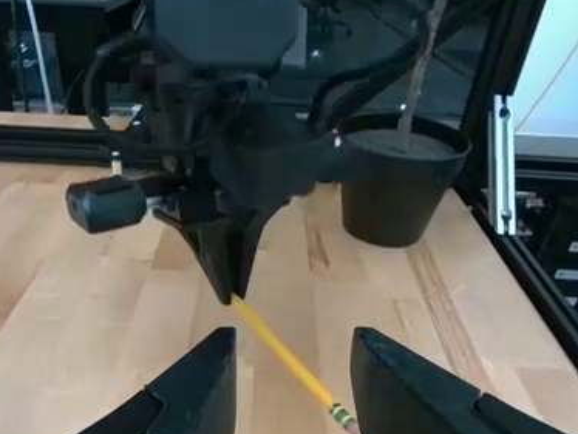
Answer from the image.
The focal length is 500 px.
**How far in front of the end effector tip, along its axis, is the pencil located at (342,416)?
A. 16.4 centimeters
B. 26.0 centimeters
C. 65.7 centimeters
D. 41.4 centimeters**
A

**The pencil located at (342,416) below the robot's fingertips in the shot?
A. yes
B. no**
A

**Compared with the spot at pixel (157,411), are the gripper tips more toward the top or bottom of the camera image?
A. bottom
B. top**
B

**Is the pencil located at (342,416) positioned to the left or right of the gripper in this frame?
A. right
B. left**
A

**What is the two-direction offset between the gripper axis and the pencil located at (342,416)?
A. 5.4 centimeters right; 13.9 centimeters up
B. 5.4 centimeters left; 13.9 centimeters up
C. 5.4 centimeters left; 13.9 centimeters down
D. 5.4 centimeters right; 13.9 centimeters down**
D

